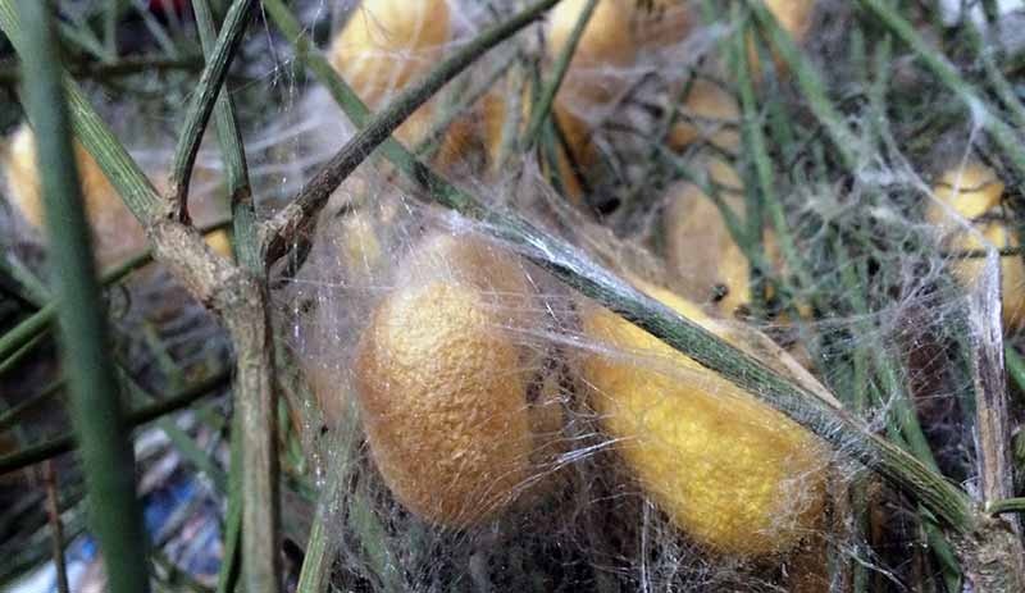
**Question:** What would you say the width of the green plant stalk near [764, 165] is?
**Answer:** 0.3 cm

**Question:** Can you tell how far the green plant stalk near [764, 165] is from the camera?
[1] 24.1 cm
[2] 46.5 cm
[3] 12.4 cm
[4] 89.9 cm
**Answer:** [1] 24.1 cm

